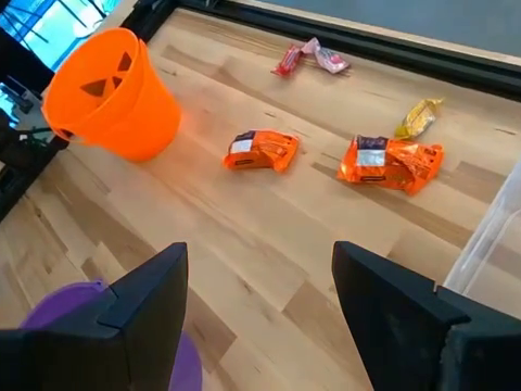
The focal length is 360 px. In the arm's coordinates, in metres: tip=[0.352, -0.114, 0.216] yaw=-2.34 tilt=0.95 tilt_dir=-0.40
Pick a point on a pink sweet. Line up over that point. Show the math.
Pink sweet: pixel (331, 61)
Going straight down, the gripper lands at: (374, 338)
Offset right in the picture ≈ 0.010 m, ignoring height (the point only appears left of the landing spot because of the viewpoint)
Offset up in the picture ≈ 0.293 m
Picture right, in the arm's axes = (cos(yaw), sin(yaw)) = (cos(-2.34), sin(-2.34)) = (-0.696, -0.718)
Picture up, in the arm's axes = (-sin(yaw), cos(yaw)) = (0.718, -0.696)
Move = offset right × picture right + offset up × picture up = 0.010 × (-0.696, -0.718) + 0.293 × (0.718, -0.696) = (0.203, -0.211) m
Target = tip + move = (0.352, -0.114) + (0.203, -0.211) = (0.555, -0.325) m
Distance to move = √(0.203² + (-0.211)²) = 0.293 m
Lined up before moving (within 0.02 m)? 0.293 ≥ 0.02, so no
